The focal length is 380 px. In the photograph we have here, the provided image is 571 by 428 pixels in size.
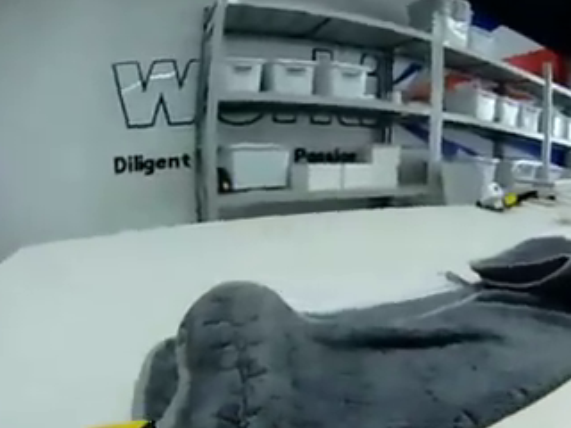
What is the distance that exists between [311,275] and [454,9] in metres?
2.854

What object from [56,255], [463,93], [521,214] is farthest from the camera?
[463,93]

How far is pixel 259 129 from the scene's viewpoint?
268.4 centimetres

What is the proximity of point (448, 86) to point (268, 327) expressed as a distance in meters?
3.564

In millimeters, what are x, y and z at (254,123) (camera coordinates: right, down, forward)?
(-239, -641, 2663)

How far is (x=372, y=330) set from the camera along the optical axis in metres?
0.267

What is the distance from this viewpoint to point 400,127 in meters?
3.045

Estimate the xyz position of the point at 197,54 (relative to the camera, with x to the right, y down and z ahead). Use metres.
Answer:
(-0.661, -1.113, 2.453)

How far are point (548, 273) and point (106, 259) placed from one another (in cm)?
66.2

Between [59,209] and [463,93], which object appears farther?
[463,93]

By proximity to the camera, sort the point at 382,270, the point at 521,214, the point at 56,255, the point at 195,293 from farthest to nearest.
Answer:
1. the point at 521,214
2. the point at 56,255
3. the point at 382,270
4. the point at 195,293

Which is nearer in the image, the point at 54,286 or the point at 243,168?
the point at 54,286

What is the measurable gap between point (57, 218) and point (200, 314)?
7.975ft

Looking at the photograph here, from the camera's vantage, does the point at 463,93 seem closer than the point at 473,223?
No

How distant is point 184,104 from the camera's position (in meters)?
2.474

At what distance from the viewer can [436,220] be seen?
3.004 feet

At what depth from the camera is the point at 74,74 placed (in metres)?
2.131

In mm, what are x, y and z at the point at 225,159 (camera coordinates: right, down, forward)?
(-375, -336, 2315)

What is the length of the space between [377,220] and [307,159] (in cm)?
199.9

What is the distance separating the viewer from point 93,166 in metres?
2.277

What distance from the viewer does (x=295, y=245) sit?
662 millimetres

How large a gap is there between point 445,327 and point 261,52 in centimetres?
267.3

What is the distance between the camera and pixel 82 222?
227.0 cm
